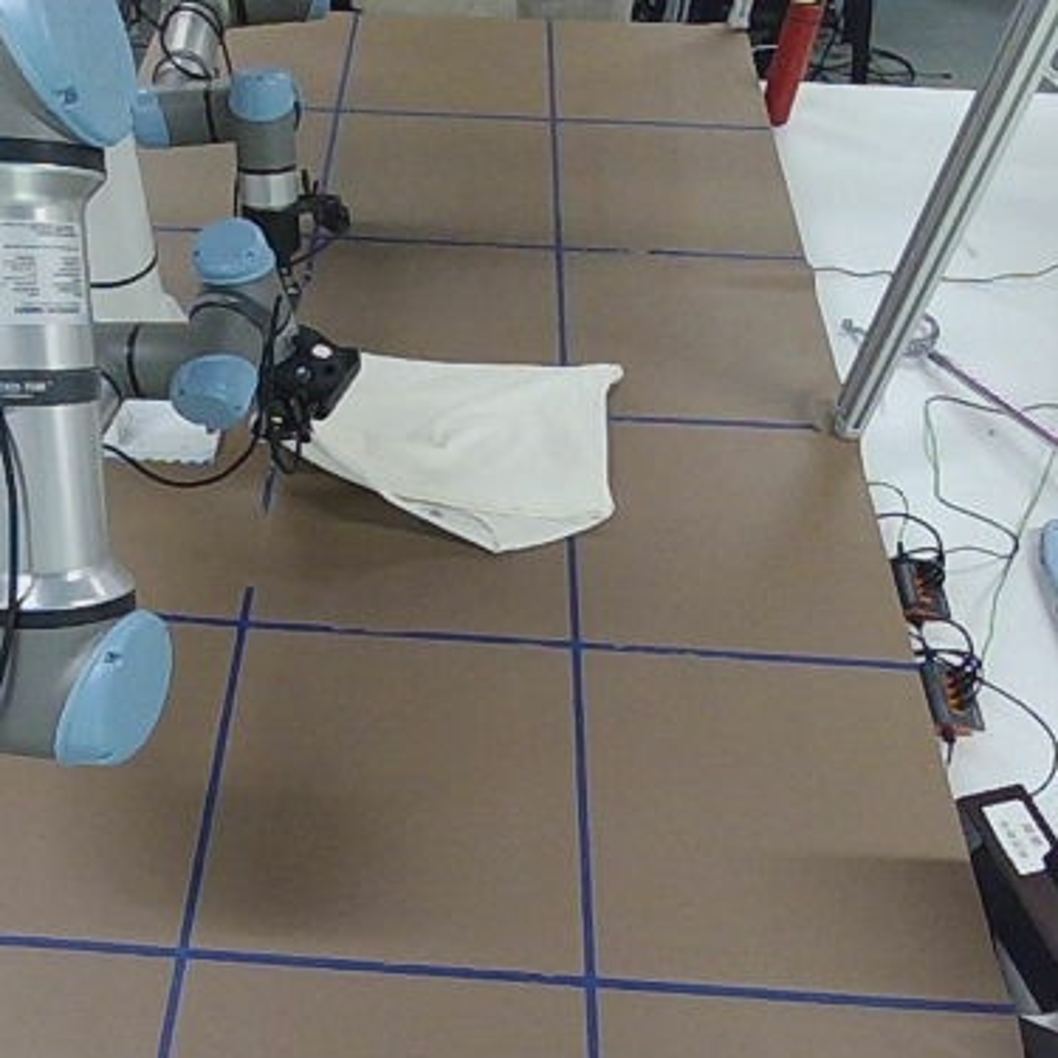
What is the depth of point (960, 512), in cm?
150.7
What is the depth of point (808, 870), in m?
1.075
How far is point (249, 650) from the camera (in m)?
1.232
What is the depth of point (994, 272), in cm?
184.9
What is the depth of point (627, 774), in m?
1.137
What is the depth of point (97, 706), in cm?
70.8
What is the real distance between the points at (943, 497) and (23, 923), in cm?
136.4
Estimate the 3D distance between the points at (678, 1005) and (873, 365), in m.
0.857
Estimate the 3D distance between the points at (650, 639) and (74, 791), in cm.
68.5
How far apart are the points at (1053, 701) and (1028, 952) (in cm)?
37.8
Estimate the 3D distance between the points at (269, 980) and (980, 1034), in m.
0.672
